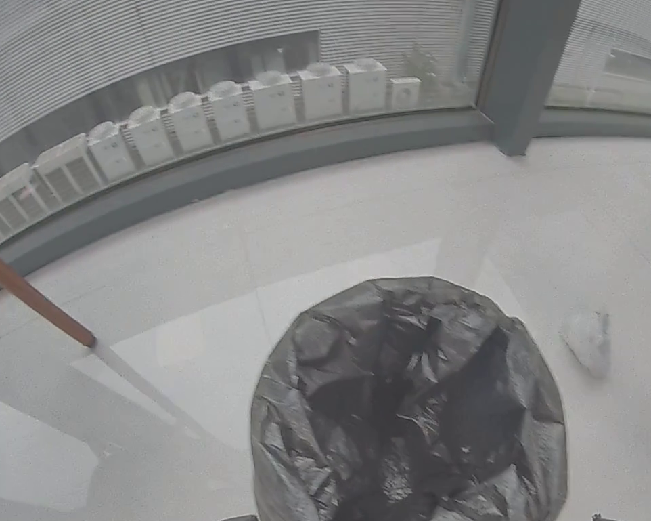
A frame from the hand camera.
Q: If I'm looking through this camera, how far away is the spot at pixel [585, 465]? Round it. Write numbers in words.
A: thirty-four centimetres
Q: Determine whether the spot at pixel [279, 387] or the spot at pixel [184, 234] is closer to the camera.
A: the spot at pixel [279, 387]
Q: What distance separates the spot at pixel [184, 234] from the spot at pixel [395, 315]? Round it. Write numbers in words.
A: fifty-four centimetres
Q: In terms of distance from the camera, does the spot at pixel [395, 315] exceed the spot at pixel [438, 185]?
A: no
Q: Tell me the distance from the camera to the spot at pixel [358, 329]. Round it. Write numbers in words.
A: twenty-eight centimetres
